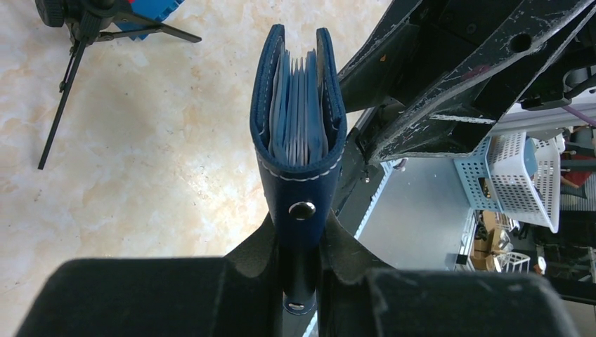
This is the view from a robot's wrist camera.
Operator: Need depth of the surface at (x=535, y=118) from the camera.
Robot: 69.9 cm
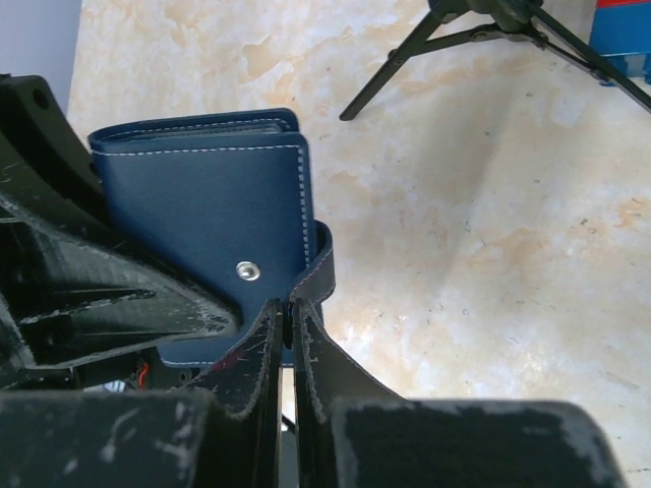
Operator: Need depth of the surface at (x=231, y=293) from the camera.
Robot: 16.6 cm
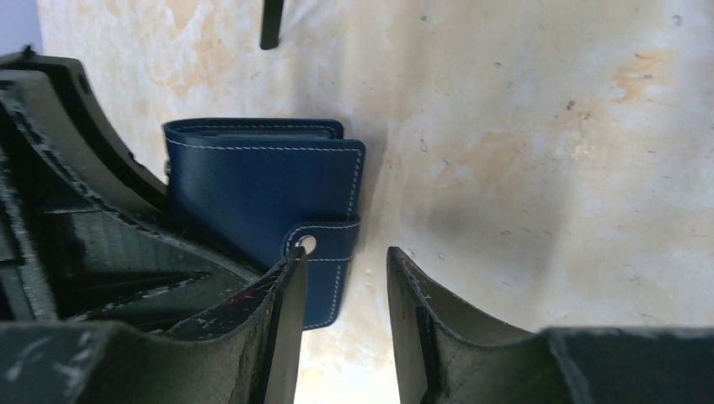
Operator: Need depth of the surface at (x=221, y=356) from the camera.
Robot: 4.9 cm
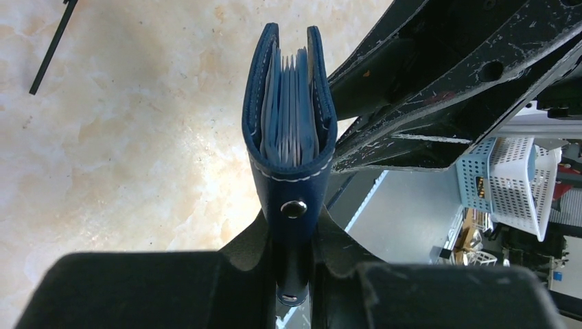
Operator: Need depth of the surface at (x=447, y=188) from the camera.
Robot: 79.2 cm
